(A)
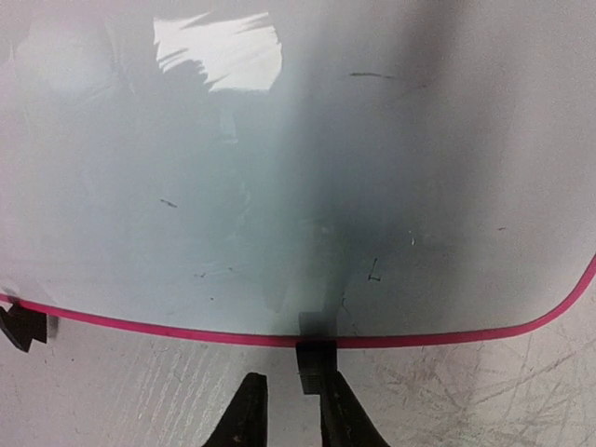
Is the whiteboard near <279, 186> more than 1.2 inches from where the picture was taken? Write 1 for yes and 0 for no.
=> 1
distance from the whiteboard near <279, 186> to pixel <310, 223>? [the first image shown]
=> 0.5 inches
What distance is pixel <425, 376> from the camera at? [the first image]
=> 4.8 inches
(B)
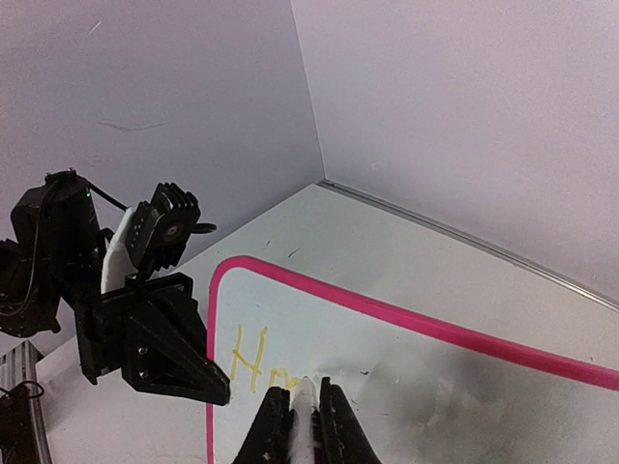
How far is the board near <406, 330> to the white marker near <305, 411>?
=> 2.2 inches
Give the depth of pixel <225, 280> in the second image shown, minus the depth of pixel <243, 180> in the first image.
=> 3.8 inches
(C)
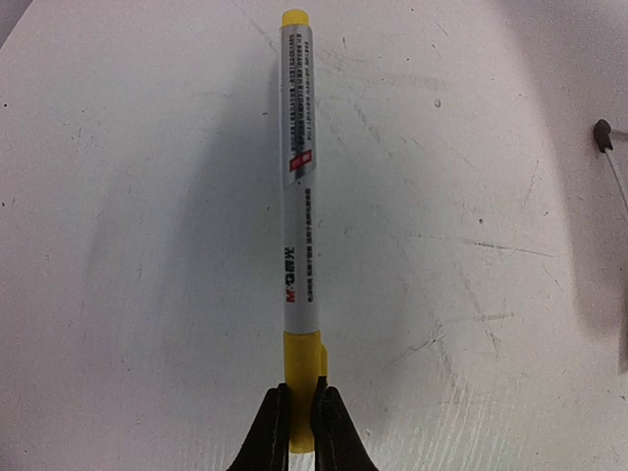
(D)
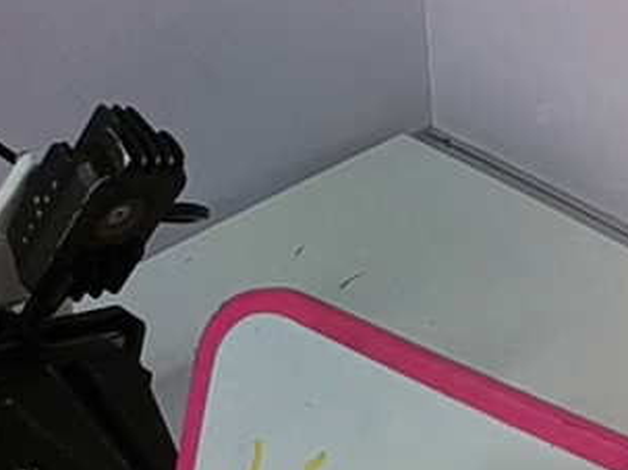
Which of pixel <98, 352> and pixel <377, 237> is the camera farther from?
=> pixel <377, 237>
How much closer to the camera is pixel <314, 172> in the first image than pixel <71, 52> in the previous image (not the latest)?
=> 4.0 inches
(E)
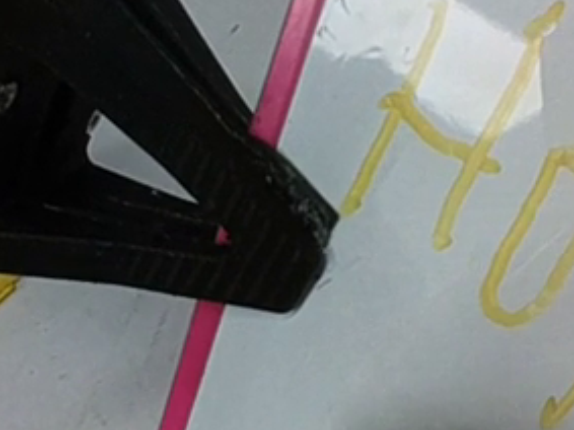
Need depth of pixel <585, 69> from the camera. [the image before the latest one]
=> 22.4 inches
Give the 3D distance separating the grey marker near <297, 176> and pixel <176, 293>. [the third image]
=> 3.4 inches
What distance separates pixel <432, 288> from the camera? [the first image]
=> 3.5 inches
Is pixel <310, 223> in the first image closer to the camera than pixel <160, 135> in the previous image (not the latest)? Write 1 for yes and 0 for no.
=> 1
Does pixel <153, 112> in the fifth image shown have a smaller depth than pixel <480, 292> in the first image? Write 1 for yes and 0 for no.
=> 0
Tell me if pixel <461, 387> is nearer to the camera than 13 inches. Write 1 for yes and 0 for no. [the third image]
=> 1
